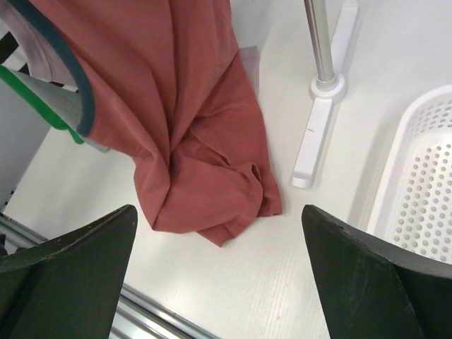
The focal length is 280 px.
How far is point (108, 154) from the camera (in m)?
0.62
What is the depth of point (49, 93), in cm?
53.6
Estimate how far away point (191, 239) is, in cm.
47.8
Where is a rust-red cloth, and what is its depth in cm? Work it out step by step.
Position in the image: (178, 109)
Endpoints: (90, 138), (244, 71)
Apparent size = √((244 − 90)² + (138 − 71)²) = 168 px
Actual size ≈ 30.0 cm
Distance = focal length × actual size / apparent size = 280 × 30.0 / 168 = 50.0 cm
